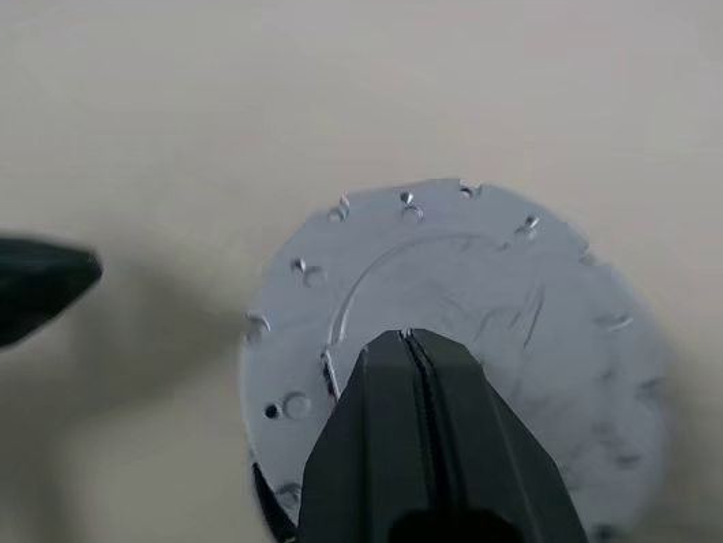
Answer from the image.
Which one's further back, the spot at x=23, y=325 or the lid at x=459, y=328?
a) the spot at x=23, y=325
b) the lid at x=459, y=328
a
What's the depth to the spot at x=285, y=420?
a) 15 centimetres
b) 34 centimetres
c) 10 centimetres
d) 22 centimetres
c
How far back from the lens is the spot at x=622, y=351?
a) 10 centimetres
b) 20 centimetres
a
